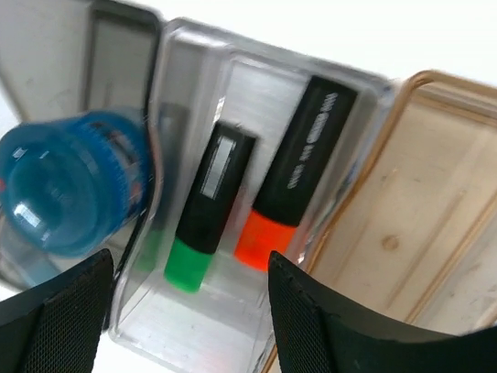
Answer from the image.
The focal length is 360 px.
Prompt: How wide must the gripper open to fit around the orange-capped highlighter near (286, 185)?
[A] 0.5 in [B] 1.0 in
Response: B

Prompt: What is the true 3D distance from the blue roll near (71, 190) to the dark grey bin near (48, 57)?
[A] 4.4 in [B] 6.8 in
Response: A

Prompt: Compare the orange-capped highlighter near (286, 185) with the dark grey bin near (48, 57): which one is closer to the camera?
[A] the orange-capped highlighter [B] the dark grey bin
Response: A

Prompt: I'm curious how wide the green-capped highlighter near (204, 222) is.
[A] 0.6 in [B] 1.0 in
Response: B

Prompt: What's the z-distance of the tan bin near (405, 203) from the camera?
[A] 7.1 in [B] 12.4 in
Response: A

